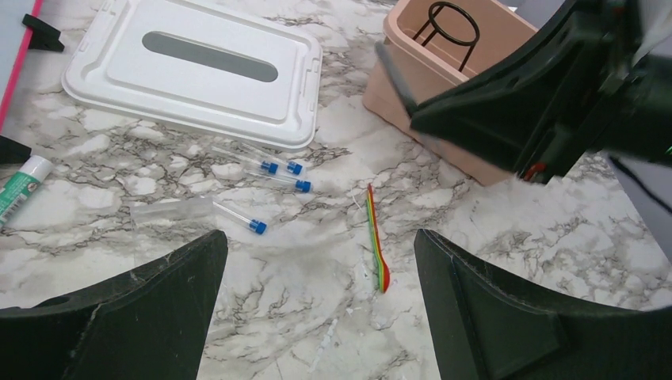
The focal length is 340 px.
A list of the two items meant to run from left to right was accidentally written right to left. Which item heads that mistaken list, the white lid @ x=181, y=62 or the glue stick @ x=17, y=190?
the white lid

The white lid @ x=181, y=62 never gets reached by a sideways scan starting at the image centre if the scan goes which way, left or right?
right

